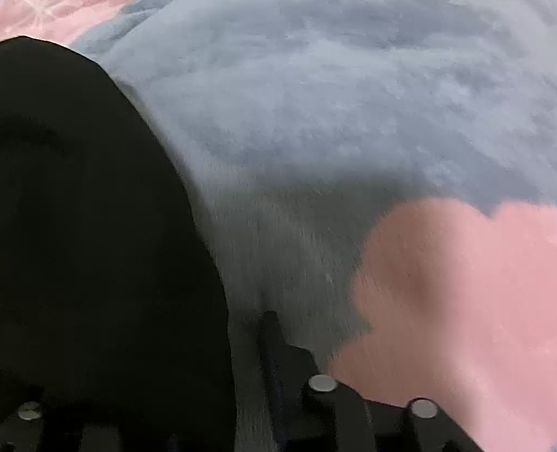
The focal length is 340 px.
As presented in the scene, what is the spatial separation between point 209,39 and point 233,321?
15.5cm

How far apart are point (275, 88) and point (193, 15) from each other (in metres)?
0.089

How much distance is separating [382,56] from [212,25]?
101 millimetres

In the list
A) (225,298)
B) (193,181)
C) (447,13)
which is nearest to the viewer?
(225,298)

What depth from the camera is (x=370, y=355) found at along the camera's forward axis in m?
0.110

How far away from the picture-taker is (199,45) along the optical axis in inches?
6.72

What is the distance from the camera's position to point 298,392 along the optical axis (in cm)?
7.9

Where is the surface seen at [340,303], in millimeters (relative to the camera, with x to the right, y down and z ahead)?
(23, 28, 118)

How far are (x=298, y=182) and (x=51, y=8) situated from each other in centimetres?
29.9

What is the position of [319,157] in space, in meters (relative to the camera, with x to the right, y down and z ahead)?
(0.018, -0.029, 0.140)

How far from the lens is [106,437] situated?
0.053 meters

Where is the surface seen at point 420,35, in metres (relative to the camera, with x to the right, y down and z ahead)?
(0.089, -0.113, 0.167)

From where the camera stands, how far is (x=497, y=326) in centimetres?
11.1

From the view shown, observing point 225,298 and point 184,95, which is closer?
point 225,298

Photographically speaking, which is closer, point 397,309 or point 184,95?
point 397,309

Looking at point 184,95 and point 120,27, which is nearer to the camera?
point 184,95

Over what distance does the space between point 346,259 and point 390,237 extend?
20mm

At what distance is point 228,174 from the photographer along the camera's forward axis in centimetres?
13.9

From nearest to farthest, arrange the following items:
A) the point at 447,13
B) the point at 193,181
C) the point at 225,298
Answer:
the point at 225,298, the point at 193,181, the point at 447,13

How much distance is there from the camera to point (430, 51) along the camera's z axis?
162 mm

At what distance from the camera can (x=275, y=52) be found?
163 millimetres

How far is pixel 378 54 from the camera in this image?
16.0cm
